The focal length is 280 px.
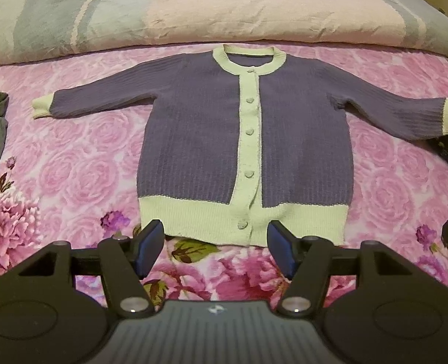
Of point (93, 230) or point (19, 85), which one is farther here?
point (19, 85)

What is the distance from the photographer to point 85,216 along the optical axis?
0.500 metres

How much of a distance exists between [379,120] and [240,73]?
368 millimetres

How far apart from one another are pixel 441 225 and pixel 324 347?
0.590 m

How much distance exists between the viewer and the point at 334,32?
0.697m

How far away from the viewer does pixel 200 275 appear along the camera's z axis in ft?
1.440

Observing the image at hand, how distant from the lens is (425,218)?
1.492 feet

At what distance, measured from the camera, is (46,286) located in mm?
62

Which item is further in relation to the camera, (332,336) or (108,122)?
(108,122)

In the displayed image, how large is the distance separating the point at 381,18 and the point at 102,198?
0.943 metres

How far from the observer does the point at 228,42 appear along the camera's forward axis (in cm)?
75.6

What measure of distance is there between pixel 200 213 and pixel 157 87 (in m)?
0.357

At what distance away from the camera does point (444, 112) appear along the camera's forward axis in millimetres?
460

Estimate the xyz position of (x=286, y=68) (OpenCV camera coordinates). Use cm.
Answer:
(16.8, -29.6, 67.4)

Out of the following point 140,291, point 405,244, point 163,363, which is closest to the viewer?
point 163,363

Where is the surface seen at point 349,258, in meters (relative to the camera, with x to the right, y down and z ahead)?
(0.044, 0.027, 0.087)

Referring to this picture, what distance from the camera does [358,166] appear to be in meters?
0.524
